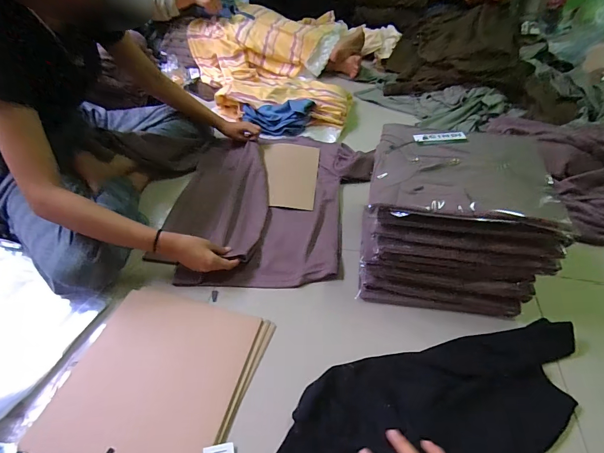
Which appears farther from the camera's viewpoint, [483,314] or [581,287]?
[581,287]

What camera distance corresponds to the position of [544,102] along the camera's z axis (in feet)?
3.564

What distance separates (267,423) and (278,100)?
0.902 metres

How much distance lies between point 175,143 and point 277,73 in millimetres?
693

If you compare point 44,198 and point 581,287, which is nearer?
point 44,198

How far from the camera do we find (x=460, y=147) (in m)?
0.609

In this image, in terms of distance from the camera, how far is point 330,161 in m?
0.956

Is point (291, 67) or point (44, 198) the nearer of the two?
point (44, 198)

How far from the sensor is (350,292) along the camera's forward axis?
0.667m

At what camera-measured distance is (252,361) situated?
563mm

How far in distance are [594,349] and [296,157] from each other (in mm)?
789

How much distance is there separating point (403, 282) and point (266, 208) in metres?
0.355

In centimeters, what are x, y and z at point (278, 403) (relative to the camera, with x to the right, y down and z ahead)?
(-3.4, 26.0, 51.7)

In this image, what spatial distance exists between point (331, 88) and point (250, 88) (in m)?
0.272

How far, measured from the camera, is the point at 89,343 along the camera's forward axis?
58.4 cm

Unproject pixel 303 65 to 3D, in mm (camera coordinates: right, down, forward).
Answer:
(6, -639, 1396)

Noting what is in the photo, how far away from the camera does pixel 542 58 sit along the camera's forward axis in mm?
1358

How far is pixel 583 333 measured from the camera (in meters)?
0.713

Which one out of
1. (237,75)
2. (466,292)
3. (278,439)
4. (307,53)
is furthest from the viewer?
(307,53)

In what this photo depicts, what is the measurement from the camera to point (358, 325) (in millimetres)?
615

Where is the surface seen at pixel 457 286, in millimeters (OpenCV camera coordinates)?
(274, 106, 622)

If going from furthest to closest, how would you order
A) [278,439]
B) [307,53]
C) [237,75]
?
[307,53], [237,75], [278,439]

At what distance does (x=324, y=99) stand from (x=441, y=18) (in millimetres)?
852
